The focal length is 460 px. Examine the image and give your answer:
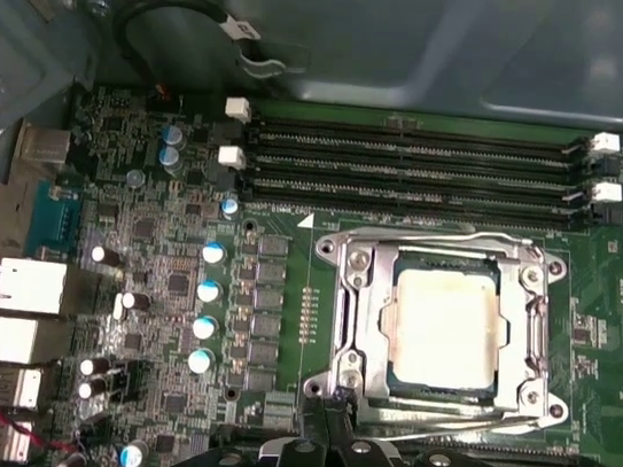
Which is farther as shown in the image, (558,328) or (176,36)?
(558,328)

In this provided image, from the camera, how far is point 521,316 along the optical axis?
18.0cm

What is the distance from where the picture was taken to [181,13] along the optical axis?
0.148 m

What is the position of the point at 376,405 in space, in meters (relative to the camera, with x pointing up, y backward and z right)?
(-0.066, -0.174, 0.025)

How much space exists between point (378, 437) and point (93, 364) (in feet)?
0.362

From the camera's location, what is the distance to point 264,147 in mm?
189

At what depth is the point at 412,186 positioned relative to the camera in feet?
0.630

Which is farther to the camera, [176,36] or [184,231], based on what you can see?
[184,231]

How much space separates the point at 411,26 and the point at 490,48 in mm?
29

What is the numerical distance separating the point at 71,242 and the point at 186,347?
0.207ft

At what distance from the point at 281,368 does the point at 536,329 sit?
10.1 cm

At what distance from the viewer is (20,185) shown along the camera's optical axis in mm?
162

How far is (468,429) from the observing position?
0.572 ft

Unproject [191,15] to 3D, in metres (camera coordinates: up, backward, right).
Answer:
(0.072, -0.149, -0.040)

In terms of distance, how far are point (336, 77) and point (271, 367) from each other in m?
0.120

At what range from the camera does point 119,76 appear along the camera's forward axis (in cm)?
18.8

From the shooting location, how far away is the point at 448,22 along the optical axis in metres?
0.147

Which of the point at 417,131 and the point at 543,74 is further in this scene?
the point at 417,131

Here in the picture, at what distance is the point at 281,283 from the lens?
0.594ft

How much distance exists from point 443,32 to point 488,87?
0.131ft

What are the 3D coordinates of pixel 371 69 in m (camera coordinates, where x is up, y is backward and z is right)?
(0.064, -0.180, 0.023)
